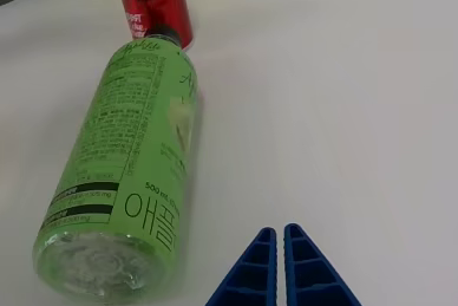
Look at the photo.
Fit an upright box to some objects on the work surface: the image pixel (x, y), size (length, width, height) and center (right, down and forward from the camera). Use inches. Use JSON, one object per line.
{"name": "green plastic bottle", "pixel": [108, 233], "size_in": [6.0, 2.3, 2.5], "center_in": [-1.9, 0.0, 11.0]}

